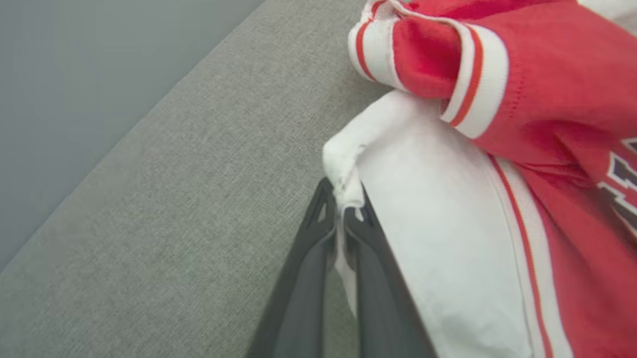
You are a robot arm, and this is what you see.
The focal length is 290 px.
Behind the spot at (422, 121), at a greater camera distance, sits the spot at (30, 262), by 5.1 cm.
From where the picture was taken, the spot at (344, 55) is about 18.7 cm away.
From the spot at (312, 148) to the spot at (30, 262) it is 19.8 cm.
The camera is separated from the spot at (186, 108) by 20.2 cm.
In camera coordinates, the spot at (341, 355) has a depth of 13.2 cm.
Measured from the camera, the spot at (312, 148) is 16.8 cm away.
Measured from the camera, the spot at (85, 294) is 16.4 cm away.
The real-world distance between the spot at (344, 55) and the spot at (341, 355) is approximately 17.4 cm.
